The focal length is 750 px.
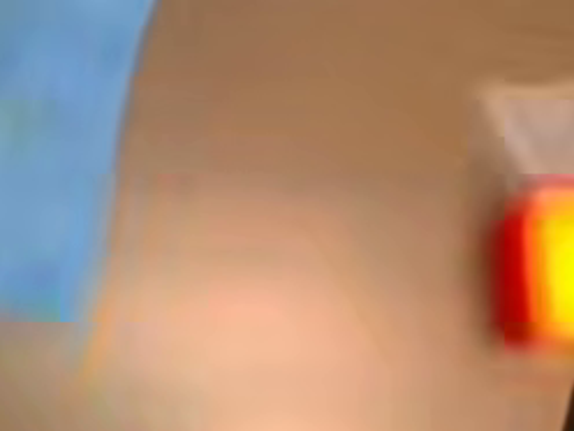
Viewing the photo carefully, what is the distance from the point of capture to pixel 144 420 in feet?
1.359

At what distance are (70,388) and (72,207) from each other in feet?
0.332

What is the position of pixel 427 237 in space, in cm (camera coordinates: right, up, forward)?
(8.4, -1.2, 47.8)

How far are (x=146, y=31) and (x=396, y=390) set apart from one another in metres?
0.264

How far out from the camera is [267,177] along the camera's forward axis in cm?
46.4

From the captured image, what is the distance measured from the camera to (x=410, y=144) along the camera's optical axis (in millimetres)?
491

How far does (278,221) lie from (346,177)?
5.2 centimetres

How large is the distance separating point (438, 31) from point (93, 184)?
254mm

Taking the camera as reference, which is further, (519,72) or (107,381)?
(519,72)

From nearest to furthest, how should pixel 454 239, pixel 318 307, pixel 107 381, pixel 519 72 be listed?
pixel 107 381, pixel 318 307, pixel 454 239, pixel 519 72

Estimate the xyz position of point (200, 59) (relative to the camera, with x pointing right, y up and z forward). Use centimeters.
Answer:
(-5.6, 10.0, 47.2)

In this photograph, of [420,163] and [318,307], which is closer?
[318,307]

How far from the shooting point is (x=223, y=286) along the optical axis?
44.1 cm

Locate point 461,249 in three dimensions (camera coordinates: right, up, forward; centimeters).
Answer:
(10.5, -1.9, 48.0)

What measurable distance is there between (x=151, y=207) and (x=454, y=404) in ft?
0.682

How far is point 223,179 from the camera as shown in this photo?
0.457 meters

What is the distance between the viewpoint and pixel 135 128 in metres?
0.451

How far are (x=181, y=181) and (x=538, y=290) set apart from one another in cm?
20.7

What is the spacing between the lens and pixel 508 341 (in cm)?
47.0

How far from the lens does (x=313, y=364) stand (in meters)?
0.443

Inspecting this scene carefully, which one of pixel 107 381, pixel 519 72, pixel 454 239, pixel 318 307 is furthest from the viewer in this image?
pixel 519 72

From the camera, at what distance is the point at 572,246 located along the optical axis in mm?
433

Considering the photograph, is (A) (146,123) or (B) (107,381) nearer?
(B) (107,381)
